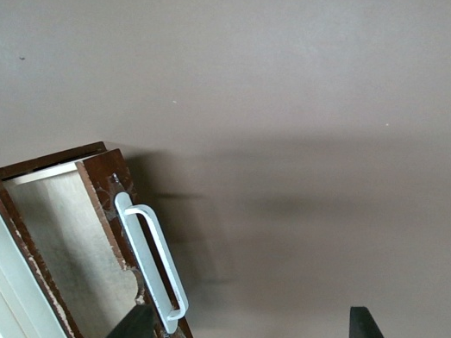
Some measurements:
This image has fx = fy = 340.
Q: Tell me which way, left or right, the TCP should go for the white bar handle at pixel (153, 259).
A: Left
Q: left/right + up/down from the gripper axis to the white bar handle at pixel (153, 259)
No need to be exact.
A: 15 cm to the left, 10 cm down
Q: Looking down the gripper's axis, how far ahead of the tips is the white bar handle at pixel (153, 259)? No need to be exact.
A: 29 cm
